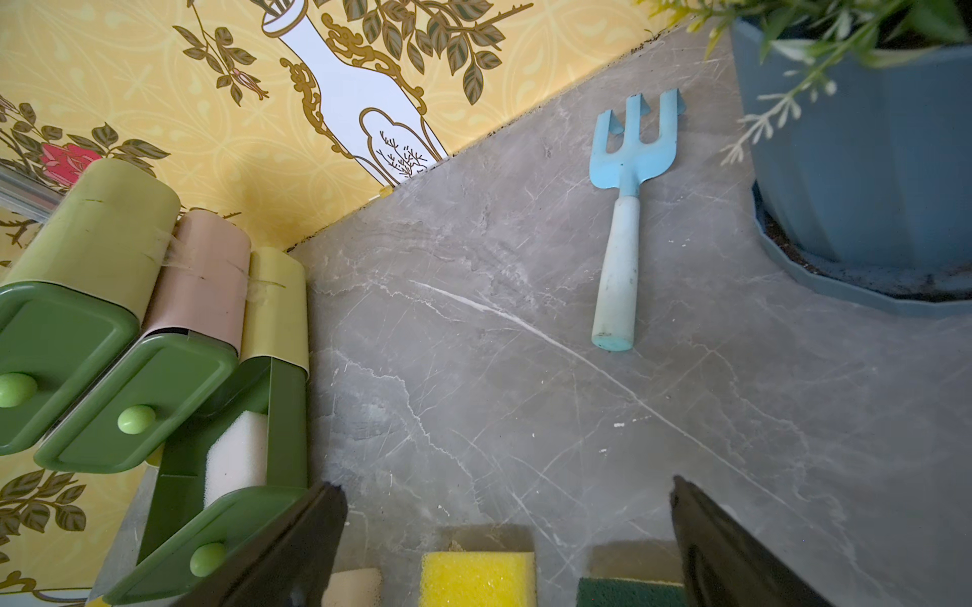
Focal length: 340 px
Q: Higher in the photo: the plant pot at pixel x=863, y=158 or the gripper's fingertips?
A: The plant pot at pixel x=863, y=158
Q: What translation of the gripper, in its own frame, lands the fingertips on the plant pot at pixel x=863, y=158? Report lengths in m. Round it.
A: Right 0.13 meters, up 0.08 meters, forward 0.07 meters
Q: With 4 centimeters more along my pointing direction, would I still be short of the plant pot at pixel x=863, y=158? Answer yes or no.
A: Yes
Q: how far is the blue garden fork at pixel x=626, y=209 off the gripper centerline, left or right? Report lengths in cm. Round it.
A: Right 9 centimeters
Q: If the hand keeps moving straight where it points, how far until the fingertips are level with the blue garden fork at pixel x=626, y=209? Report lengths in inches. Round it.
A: 7 inches
